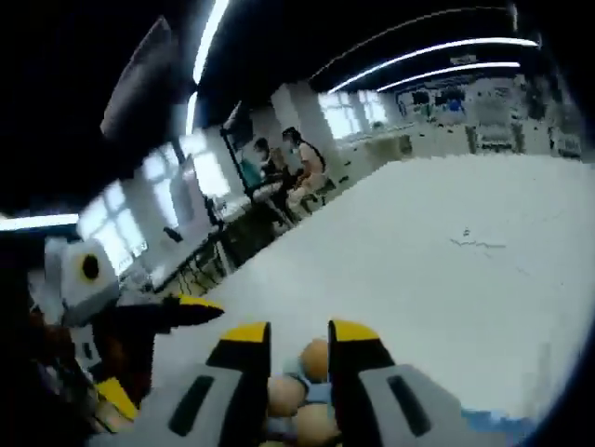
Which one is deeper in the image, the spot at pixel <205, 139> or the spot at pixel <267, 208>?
The spot at pixel <205, 139>
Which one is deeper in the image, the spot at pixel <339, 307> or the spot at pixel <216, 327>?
The spot at pixel <216, 327>
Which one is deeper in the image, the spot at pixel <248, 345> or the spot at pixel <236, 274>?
The spot at pixel <236, 274>
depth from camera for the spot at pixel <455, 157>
57.3 centimeters
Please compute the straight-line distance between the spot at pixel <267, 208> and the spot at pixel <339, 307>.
190.7 centimeters
